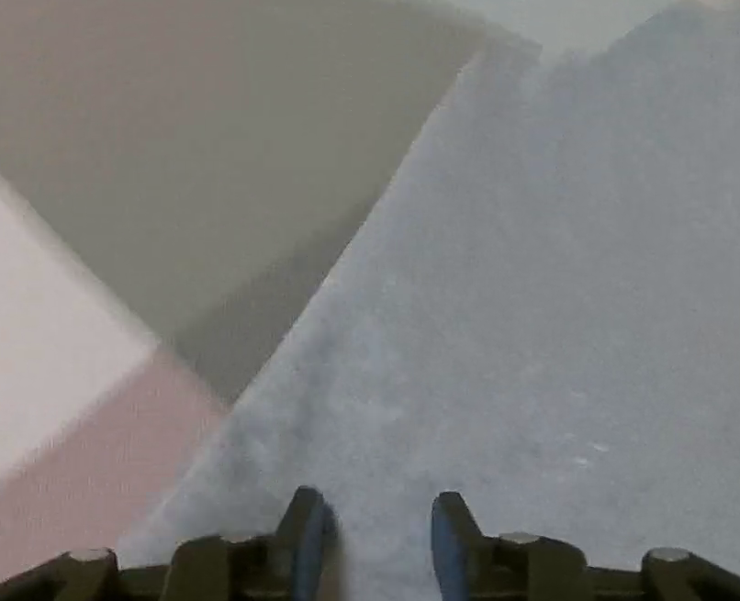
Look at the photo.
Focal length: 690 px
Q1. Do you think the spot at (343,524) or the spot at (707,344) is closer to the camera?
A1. the spot at (343,524)

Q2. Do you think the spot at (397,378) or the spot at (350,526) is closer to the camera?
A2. the spot at (350,526)

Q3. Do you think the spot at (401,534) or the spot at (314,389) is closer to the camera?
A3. the spot at (401,534)

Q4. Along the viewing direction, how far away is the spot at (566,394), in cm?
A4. 20.1 centimetres

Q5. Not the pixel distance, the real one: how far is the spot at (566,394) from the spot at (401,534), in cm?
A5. 7.0 centimetres

